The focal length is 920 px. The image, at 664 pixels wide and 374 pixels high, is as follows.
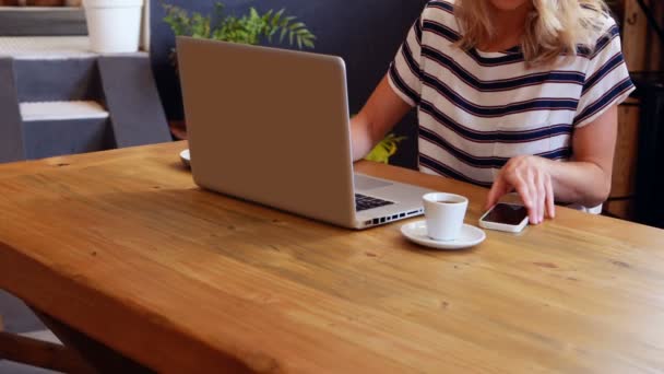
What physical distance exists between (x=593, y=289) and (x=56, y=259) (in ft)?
2.41

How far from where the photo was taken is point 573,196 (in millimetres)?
1745

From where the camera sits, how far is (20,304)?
9.43 ft

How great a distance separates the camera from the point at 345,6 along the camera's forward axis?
13.0 feet

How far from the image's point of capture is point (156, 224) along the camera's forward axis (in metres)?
1.46

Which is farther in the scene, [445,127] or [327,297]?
[445,127]

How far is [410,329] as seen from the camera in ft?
3.41

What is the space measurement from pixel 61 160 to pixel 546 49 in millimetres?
1028

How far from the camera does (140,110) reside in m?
3.29

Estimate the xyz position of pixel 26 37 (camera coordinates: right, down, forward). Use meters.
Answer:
(-1.18, -0.58, 3.54)

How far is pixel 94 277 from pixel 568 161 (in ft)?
3.51

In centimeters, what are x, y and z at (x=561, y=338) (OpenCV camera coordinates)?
(26, 17, 102)

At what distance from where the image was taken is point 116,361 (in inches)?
60.4

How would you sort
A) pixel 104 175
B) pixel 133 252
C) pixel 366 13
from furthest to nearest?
pixel 366 13, pixel 104 175, pixel 133 252

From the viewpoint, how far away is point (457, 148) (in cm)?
198

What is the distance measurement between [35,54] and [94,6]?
27 cm

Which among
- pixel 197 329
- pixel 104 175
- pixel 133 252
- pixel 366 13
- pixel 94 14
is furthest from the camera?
pixel 366 13

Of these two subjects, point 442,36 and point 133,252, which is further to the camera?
point 442,36

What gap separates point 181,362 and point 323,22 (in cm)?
302

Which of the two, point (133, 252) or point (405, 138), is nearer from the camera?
point (133, 252)

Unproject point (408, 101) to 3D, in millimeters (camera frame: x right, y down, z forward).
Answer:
(175, -195, 2086)

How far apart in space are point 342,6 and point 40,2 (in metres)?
1.26

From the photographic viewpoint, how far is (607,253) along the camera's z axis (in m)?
1.33
